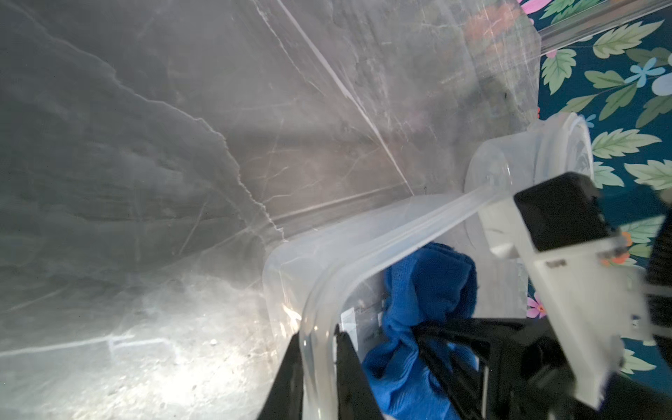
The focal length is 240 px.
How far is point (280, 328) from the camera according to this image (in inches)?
5.85

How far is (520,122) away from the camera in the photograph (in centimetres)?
39.0

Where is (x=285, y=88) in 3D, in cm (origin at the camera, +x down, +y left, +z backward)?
(-7.3, 2.5, -14.9)

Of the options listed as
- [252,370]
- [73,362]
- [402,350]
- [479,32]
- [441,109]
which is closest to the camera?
[73,362]

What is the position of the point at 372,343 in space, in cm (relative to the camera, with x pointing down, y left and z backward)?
(10.4, -4.0, -19.7)

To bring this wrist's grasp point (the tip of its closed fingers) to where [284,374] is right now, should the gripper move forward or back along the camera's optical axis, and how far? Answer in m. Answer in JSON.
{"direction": "back", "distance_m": 0.025}

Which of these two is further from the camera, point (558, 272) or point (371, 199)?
point (371, 199)

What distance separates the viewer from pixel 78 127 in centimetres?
9.8

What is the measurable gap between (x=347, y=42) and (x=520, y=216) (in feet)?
0.518

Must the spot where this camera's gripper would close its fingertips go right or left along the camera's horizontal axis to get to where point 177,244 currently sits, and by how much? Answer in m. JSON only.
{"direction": "left", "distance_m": 0.075}

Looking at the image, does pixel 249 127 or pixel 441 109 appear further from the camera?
pixel 441 109

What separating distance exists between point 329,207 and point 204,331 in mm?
103

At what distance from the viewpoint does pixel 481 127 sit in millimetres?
306

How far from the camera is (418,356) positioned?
170 mm

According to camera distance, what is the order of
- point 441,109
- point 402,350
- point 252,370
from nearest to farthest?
point 252,370
point 402,350
point 441,109

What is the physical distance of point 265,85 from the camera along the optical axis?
14.1cm

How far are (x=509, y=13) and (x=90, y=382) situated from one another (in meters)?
0.571

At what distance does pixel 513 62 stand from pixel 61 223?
1.746 ft

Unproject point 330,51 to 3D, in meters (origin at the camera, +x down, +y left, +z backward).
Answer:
(-0.107, -0.004, -0.167)

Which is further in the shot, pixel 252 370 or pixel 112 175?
pixel 252 370

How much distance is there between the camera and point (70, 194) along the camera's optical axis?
97mm

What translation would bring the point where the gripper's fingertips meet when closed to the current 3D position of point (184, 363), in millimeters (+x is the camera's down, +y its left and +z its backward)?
(24, 74, -27)

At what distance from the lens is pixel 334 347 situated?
8.3 centimetres

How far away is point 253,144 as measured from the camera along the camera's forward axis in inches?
5.46

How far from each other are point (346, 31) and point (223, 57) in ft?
0.319

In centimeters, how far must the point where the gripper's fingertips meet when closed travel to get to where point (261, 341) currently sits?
6.9
